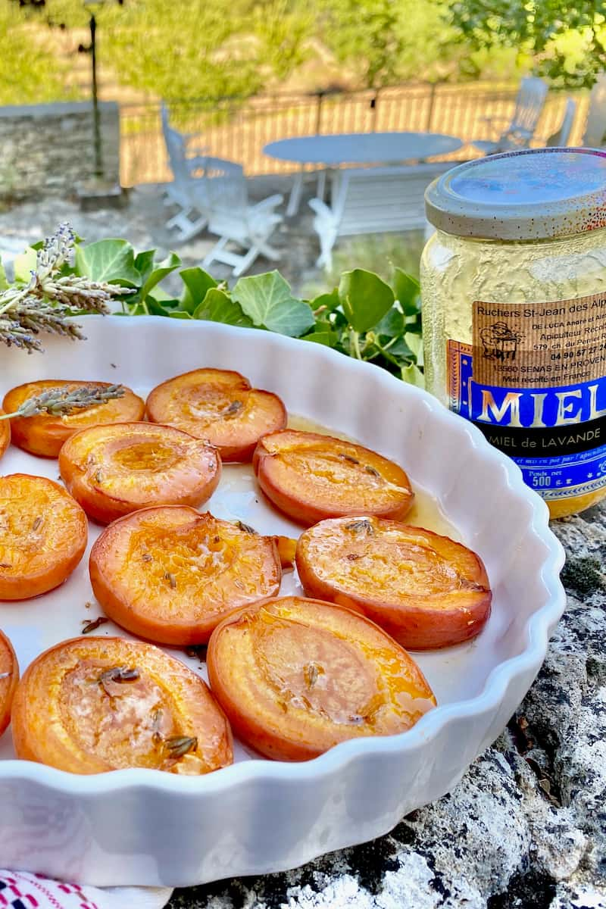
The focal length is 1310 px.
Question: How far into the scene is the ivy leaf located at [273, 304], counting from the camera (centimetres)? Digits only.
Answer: 63.5

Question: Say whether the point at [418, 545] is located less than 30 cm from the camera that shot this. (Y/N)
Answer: N

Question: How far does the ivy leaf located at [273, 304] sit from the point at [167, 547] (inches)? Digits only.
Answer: 5.8

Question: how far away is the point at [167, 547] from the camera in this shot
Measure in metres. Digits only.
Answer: 0.550

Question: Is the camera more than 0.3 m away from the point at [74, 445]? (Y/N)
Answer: Y

